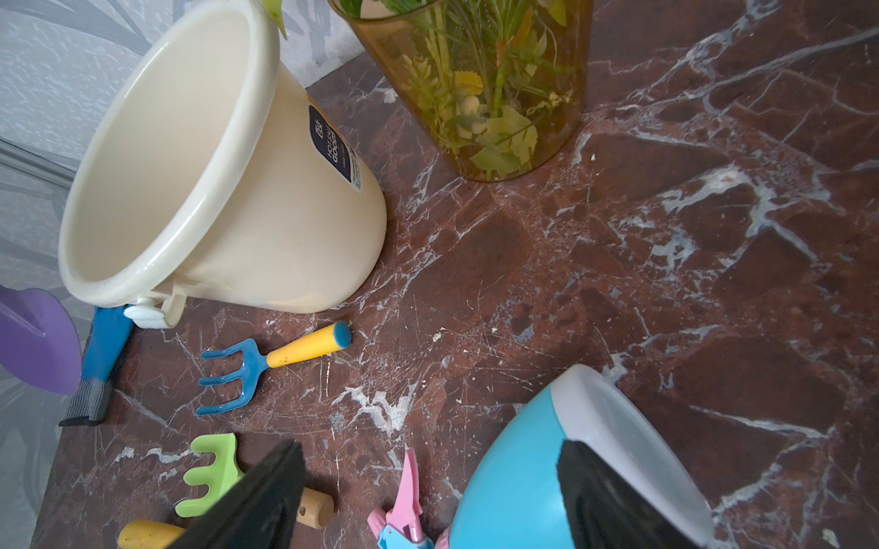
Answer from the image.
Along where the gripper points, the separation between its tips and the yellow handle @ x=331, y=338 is 7.1 inches.
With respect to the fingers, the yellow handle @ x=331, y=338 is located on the left.
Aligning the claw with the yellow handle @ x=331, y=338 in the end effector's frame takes 3.8 inches to the left and 3.8 inches down.
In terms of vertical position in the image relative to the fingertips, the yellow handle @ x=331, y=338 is further up.
